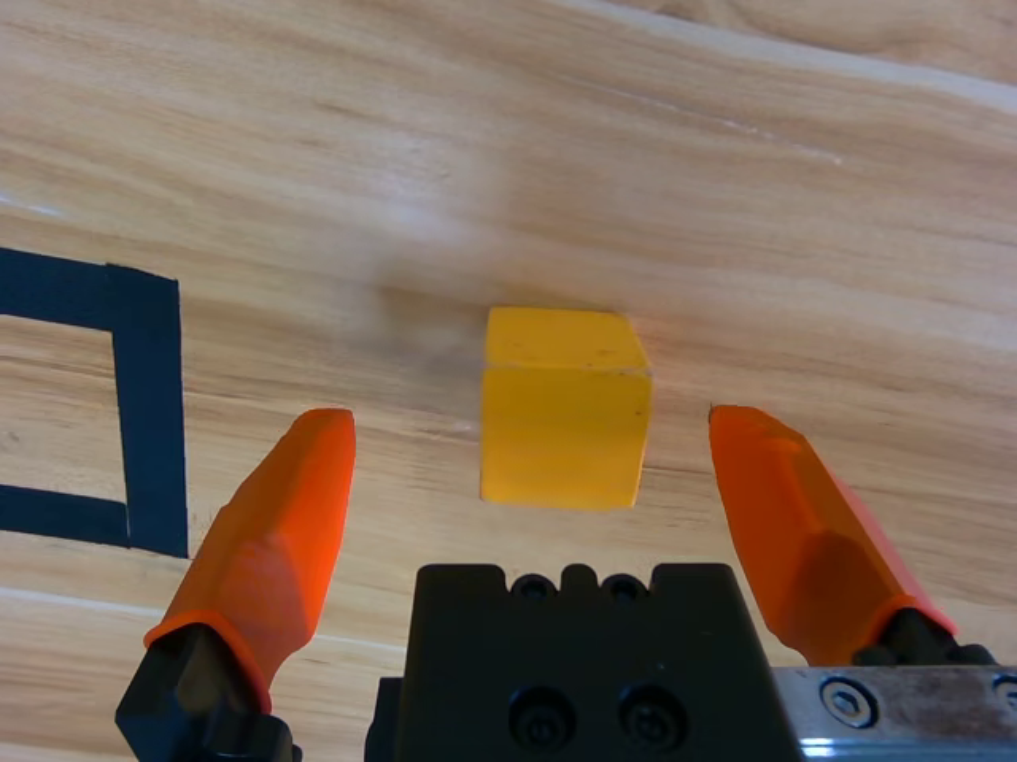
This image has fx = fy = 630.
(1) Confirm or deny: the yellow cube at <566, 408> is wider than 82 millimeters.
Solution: No.
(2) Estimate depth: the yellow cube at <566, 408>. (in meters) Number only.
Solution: 0.143
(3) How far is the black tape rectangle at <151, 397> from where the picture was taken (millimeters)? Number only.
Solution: 189
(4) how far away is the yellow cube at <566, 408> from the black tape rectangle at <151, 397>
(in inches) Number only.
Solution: 5.1
